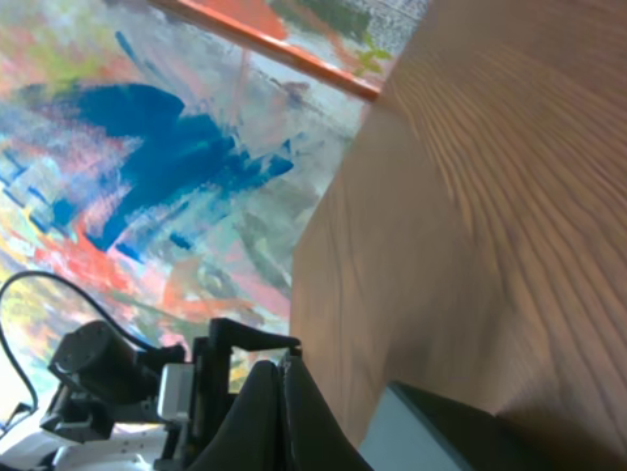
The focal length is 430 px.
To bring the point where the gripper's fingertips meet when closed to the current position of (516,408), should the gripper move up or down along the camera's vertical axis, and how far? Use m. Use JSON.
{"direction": "down", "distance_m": 0.077}

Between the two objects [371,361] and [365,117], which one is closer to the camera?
[371,361]

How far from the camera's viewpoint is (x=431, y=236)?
45.7 cm

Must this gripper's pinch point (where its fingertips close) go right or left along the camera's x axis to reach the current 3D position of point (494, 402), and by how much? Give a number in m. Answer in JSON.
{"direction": "right", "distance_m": 0.132}

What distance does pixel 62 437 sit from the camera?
1.366 feet

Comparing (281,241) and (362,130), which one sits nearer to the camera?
(362,130)

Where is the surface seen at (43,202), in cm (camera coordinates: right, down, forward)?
(-69.8, -8.6, 103.6)

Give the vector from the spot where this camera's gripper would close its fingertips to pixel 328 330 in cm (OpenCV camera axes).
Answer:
(3.0, 10.8, 55.0)

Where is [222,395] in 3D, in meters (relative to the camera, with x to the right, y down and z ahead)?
(-0.085, 0.149, 0.388)

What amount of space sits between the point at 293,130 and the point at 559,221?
68.3 cm

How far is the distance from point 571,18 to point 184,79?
2.279 feet

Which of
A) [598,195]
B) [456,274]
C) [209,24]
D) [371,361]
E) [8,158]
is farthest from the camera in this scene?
[8,158]

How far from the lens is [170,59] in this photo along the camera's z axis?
827 millimetres

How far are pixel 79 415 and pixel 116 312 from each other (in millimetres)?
921

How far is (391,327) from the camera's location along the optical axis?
46.8 centimetres

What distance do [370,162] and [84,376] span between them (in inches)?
21.32

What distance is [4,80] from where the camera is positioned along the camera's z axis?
853mm

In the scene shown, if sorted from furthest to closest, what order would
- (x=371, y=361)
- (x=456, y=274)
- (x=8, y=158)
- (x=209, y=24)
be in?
(x=8, y=158), (x=209, y=24), (x=371, y=361), (x=456, y=274)

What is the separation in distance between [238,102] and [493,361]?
0.73 meters

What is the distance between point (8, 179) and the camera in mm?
999

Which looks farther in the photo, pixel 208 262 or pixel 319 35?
pixel 208 262

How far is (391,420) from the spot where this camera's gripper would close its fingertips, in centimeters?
19.4

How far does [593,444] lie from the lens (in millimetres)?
231

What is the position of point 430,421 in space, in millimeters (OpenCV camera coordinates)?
(63, 101, 236)

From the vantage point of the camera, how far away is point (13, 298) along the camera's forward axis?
4.084 feet

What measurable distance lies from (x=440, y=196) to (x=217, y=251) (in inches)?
30.25

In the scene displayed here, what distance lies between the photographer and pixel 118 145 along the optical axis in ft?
3.09
